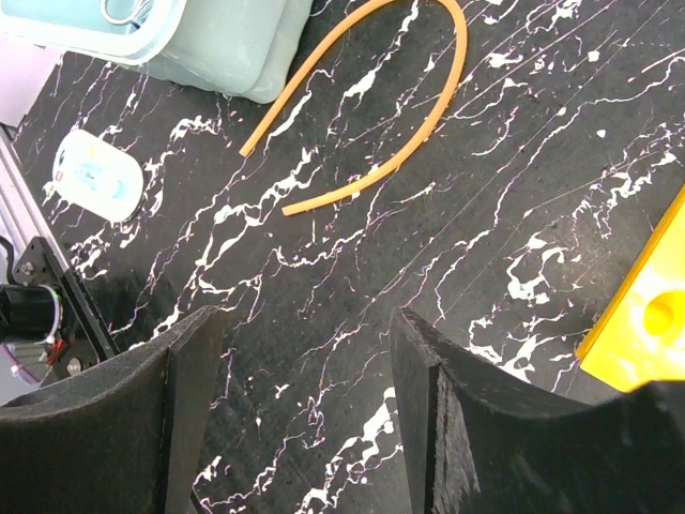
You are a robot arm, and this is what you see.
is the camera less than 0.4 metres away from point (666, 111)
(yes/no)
yes
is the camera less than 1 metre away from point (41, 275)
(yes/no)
yes
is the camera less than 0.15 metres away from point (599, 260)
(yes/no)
no
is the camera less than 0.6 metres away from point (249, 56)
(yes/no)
yes
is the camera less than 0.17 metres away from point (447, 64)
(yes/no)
no
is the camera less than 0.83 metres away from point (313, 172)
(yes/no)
yes
